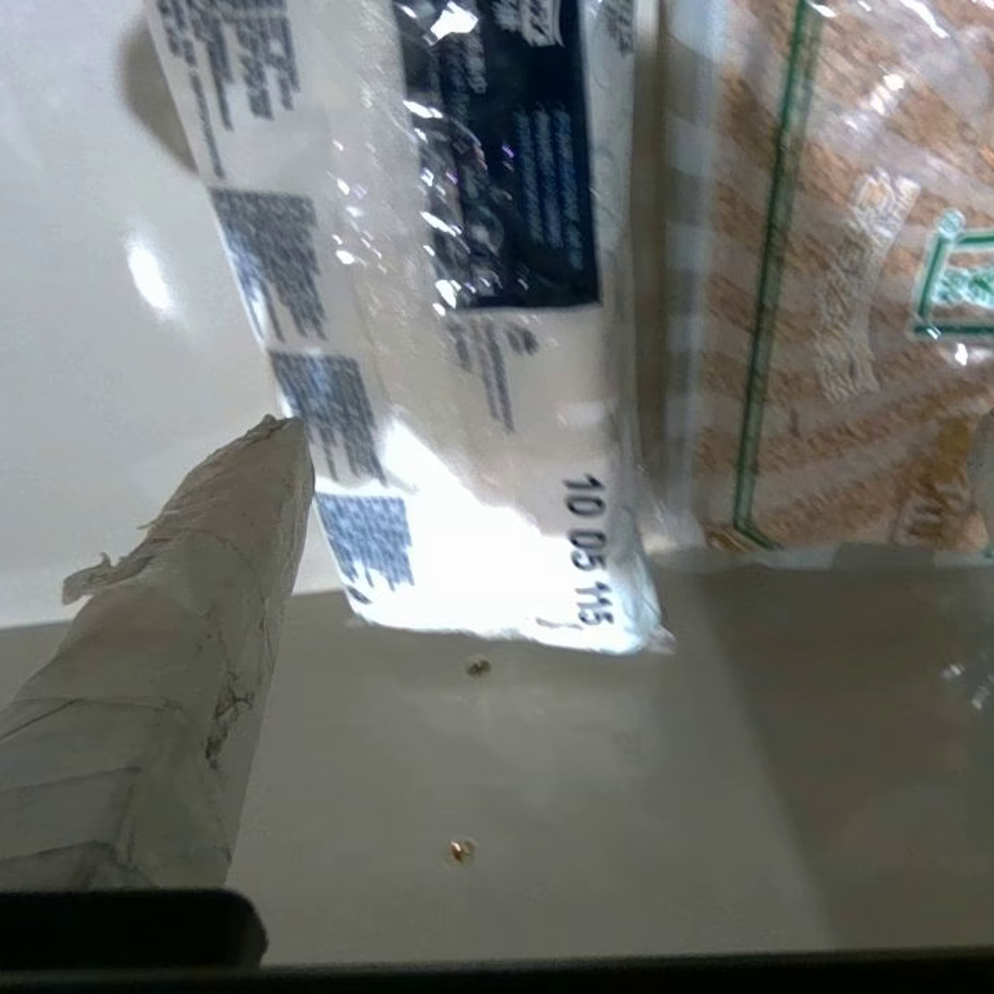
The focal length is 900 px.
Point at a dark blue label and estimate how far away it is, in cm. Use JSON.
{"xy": [492, 50], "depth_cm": 16.2}
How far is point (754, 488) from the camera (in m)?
0.251
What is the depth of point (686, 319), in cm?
23.2
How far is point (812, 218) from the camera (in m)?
0.192
